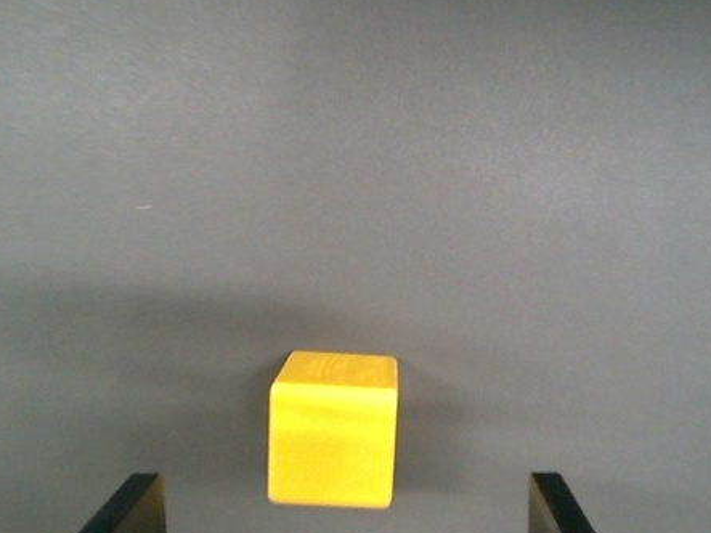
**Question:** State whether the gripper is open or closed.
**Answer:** Open, with its fingers apart.

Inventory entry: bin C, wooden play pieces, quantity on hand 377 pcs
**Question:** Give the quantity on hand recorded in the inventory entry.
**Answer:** The quantity on hand is 377 pcs.

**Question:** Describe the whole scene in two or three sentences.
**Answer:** A yellow block with visible wood grain on its top sits on a plain grey surface, with soft shadows around it. The dark tips of a gripper show at the bottom edge, one on either side of the block. Apart from a tiny pale mark on the surface, the rest of the view is empty.

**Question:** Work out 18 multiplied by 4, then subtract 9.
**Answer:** 63

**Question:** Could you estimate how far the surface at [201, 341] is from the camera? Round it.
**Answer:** approximately 29 cm

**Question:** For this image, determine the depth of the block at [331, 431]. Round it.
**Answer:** approximately 24 cm

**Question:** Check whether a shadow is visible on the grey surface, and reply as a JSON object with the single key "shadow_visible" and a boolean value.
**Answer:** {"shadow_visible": true}

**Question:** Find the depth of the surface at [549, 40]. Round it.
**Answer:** approximately 27 cm

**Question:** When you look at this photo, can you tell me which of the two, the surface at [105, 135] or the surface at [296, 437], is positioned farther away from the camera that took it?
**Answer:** the surface at [105, 135]

